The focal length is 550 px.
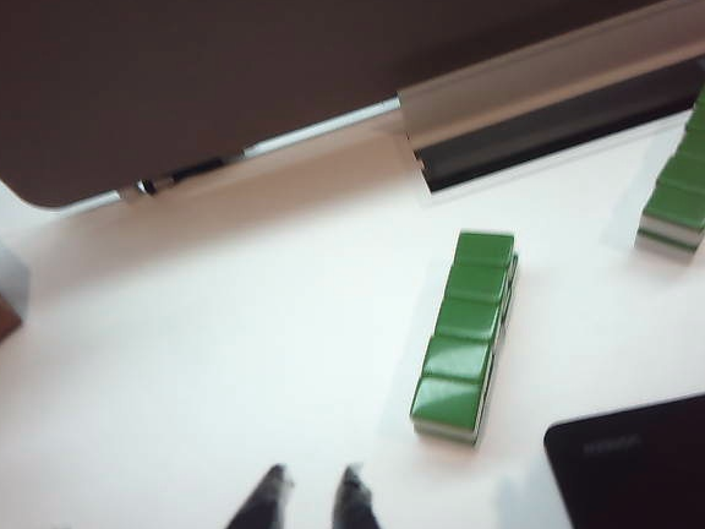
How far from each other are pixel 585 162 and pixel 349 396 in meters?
0.30

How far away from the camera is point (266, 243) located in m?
0.55

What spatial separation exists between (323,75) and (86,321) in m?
0.34

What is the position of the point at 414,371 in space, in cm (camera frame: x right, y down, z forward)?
(4.8, 8.4, 43.3)

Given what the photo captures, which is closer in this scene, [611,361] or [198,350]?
[611,361]

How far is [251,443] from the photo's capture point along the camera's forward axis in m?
0.43

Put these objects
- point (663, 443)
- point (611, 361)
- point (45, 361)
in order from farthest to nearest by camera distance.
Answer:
point (45, 361) → point (611, 361) → point (663, 443)

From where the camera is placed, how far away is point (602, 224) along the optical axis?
47.0 cm

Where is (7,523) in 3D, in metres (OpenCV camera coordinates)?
(-0.271, 0.204, 0.441)

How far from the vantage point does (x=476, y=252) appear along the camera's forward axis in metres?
0.43

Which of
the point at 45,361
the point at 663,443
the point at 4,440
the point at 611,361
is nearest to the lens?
the point at 663,443

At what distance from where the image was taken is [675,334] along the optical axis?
0.40 meters

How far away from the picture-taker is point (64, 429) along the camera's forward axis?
1.582 feet

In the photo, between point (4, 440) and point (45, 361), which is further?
point (45, 361)

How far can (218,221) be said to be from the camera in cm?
59.0

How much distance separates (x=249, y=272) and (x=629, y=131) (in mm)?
385

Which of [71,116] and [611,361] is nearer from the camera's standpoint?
[611,361]

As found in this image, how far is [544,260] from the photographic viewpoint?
464 millimetres

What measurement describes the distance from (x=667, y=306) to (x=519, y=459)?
16.3 centimetres

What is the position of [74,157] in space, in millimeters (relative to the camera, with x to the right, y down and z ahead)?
(-282, -109, 573)

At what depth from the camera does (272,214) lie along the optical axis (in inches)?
22.66

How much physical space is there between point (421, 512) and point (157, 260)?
36.4 cm

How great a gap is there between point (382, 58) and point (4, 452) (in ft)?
1.63
